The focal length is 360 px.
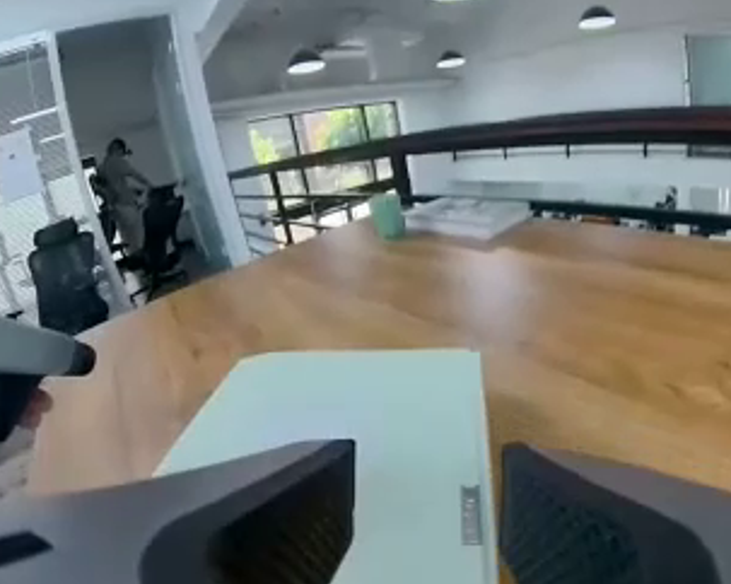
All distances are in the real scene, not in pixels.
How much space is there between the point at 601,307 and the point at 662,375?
14.5 centimetres

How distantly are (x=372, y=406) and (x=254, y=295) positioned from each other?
503 mm

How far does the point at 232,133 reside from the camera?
5.670 meters

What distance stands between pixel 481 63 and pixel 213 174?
21.048ft

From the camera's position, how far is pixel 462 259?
0.659 metres

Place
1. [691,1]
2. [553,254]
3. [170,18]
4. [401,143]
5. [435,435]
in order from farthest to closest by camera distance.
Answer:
[691,1], [170,18], [401,143], [553,254], [435,435]

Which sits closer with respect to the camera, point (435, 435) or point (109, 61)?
point (435, 435)

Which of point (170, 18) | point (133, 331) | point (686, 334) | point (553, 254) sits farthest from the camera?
point (170, 18)

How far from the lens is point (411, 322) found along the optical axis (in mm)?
502

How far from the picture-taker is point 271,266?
2.882ft

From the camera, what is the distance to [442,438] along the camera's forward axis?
24.0cm

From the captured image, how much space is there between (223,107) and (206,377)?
19.042ft

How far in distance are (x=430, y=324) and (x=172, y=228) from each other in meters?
3.441

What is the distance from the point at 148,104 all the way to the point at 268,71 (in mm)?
1986

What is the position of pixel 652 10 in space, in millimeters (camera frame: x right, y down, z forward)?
(4454, -4535, 3710)

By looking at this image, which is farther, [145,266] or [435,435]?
[145,266]

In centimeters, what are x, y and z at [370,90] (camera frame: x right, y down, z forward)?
(0.6, -375.9, 623.0)

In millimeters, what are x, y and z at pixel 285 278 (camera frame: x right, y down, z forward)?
(-171, -28, 778)

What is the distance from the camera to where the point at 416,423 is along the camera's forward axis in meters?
0.259

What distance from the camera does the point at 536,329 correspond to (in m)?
0.410

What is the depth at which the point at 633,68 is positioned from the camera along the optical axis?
451.3cm

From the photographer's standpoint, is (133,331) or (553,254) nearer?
(553,254)

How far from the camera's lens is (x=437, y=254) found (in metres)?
0.708
